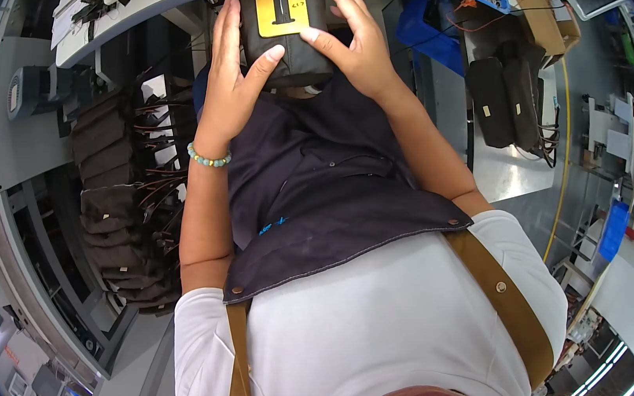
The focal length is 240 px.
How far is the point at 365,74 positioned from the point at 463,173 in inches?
8.73

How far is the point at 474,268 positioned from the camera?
0.582 ft

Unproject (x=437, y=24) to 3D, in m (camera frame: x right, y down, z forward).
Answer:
(0.466, -0.669, 0.665)

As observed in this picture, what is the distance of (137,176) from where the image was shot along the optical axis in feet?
1.580

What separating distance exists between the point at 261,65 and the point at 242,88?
29mm

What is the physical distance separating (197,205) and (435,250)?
0.893 feet

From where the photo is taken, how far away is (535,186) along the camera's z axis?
644mm

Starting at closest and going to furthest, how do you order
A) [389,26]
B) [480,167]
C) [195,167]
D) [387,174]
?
[195,167] → [387,174] → [480,167] → [389,26]

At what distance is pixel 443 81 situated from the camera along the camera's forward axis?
1.087m

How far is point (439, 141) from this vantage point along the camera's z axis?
0.291 meters

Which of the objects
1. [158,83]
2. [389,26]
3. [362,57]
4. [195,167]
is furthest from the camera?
[389,26]

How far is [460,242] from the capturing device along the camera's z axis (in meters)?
0.198

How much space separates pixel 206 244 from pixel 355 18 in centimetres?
32.9

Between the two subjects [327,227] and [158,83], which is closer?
[327,227]

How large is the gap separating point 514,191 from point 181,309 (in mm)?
939

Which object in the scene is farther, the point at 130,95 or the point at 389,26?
the point at 389,26

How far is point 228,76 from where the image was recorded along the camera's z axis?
0.204 meters

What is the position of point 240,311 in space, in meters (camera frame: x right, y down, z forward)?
(-0.070, 0.104, 0.196)

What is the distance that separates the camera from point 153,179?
53.6 cm

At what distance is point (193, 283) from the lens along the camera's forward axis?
0.284 m

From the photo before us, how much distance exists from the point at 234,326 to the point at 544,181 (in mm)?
1098

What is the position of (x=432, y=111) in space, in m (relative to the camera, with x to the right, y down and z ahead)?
(0.606, -0.451, 1.108)

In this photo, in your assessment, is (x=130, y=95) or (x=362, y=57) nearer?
(x=362, y=57)
